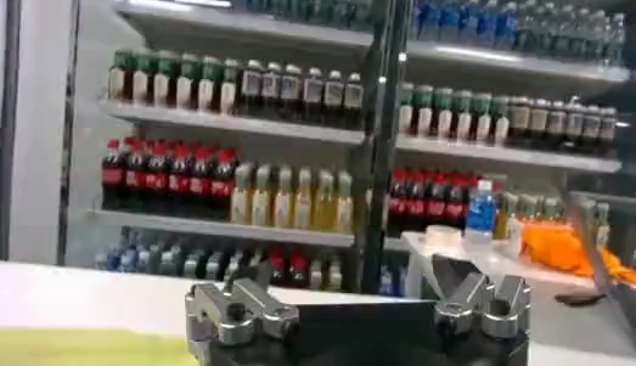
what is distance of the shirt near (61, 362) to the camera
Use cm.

Roughly 38.2 centimetres

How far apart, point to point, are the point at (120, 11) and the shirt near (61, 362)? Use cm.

Roughly 137.3 centimetres

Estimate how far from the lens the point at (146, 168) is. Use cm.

Roughly 138.9 centimetres

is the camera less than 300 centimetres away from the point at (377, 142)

Yes

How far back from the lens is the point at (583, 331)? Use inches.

Roughly 24.1 inches

